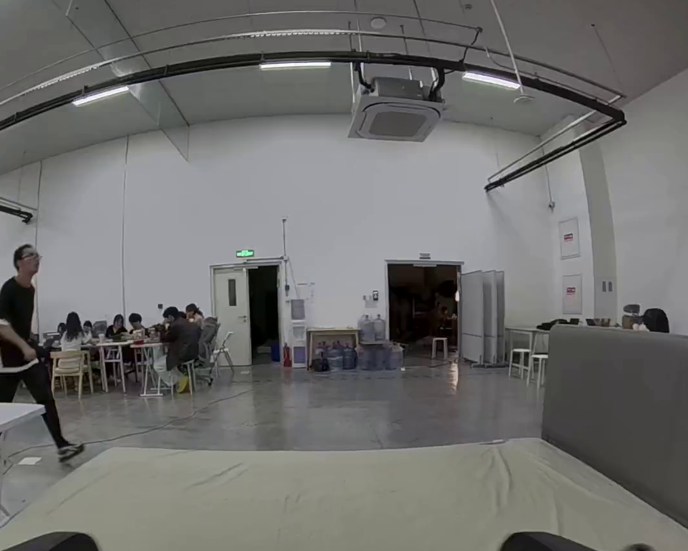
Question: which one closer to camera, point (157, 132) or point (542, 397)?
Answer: Point (542, 397)

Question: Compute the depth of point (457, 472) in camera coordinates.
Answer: About 1.13 m

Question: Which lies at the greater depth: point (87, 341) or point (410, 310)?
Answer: Point (410, 310)

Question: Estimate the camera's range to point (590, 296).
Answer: About 6.66 m

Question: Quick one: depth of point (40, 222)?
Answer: About 6.62 m

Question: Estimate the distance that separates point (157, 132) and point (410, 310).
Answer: About 6.84 m

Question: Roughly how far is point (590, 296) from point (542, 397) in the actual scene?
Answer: About 3.82 m

